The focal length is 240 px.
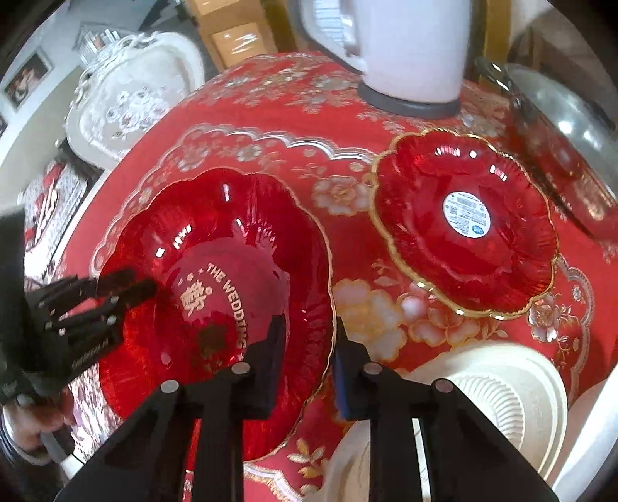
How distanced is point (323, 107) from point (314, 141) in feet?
0.243

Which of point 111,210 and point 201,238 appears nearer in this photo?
point 201,238

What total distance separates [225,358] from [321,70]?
42.7cm

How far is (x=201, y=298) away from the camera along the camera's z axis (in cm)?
16.1

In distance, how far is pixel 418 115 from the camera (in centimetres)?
21.6

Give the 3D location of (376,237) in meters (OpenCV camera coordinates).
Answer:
(0.051, -0.018, 0.169)

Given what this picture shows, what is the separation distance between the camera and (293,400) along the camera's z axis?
0.313 ft

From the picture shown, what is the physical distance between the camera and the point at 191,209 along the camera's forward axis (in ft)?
0.571

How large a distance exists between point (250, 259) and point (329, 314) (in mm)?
75

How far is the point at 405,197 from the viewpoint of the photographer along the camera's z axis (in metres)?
0.164

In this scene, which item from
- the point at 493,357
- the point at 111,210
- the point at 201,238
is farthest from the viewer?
the point at 111,210

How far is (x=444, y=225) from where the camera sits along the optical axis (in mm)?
158

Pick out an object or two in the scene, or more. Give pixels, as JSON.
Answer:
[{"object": "smaller red glass plate", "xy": [464, 224]}, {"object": "glass lid", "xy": [572, 135]}, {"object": "white electric kettle", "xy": [410, 50]}]

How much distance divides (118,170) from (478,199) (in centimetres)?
55.1

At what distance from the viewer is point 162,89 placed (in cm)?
47.6

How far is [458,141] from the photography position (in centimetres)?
16.0

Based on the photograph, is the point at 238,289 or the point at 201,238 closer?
the point at 238,289

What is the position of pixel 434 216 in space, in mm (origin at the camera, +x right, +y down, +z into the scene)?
(98, -35, 161)
